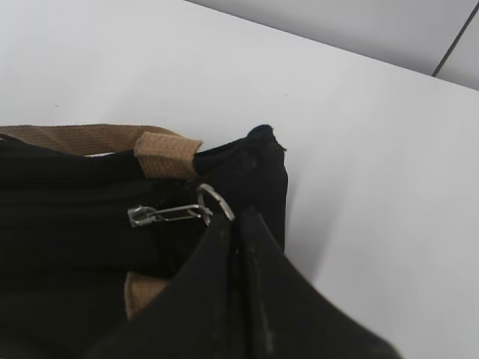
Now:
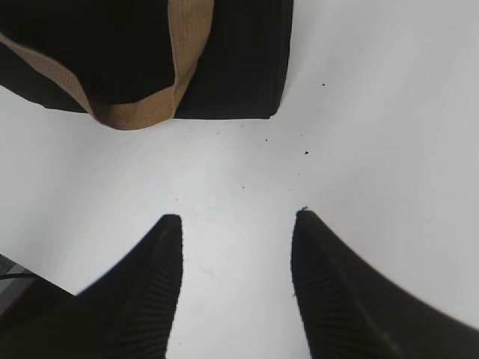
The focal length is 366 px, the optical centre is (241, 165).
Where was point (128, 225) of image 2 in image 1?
out of view
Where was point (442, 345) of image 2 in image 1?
on the gripper
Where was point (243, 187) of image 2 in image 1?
out of view
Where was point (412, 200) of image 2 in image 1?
out of view
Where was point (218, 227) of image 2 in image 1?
out of view
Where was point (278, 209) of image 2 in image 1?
out of view
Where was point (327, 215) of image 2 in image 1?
out of view
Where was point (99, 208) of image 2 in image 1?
out of view
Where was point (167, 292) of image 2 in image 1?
on the gripper
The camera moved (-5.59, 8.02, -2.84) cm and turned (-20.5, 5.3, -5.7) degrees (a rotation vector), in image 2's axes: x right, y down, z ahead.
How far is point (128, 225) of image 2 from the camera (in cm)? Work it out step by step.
Match in image 1: out of view, so can't triangulate
Depth by eye ≈ 36.5 cm
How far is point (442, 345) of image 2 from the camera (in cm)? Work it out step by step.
Match in image 1: it moves with the camera, so can't triangulate
Depth by eye ≈ 5.6 cm
